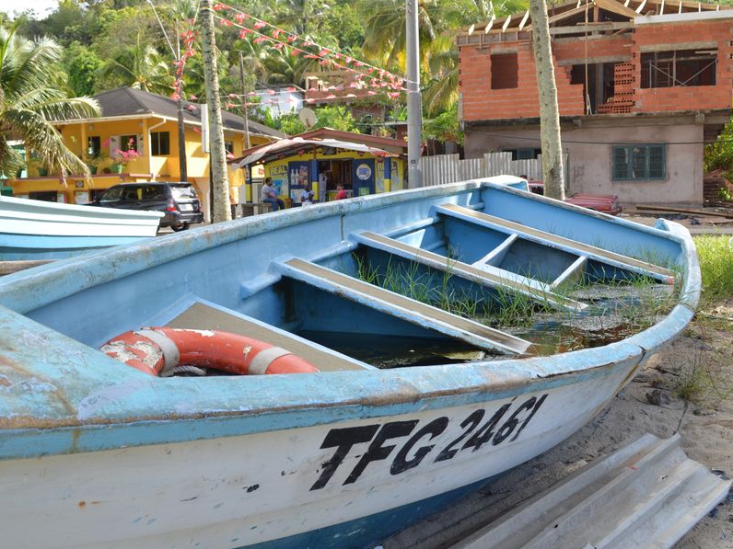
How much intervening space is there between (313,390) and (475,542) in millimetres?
1389

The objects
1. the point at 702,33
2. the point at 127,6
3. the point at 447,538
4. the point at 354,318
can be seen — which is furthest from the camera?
the point at 127,6

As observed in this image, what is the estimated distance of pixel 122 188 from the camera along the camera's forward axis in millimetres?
24574

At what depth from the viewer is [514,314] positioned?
444 centimetres

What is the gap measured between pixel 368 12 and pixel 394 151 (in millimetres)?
12311

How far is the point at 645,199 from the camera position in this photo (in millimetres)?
24975

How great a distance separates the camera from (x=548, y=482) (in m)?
3.78

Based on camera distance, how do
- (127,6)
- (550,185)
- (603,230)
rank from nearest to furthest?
(603,230) < (550,185) < (127,6)

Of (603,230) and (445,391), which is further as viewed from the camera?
(603,230)

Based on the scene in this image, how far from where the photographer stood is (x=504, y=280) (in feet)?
15.0

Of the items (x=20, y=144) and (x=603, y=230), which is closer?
(x=603, y=230)

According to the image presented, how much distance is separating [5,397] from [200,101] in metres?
42.4

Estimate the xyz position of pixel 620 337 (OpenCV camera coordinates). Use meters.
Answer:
(1.35, 0.33, 4.05)

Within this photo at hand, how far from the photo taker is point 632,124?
2490 cm

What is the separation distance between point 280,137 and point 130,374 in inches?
1367

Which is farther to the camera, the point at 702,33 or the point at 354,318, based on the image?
the point at 702,33

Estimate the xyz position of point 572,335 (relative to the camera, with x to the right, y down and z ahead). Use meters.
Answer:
(1.11, 0.33, 4.08)

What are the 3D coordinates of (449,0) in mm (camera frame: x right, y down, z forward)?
(3918, -12899, 35628)

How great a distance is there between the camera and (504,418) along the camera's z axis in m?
2.69

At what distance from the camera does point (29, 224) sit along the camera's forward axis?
29.5 ft

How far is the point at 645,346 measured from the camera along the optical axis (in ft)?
11.2

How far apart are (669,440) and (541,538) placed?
53.6 inches

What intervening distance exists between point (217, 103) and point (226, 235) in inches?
427
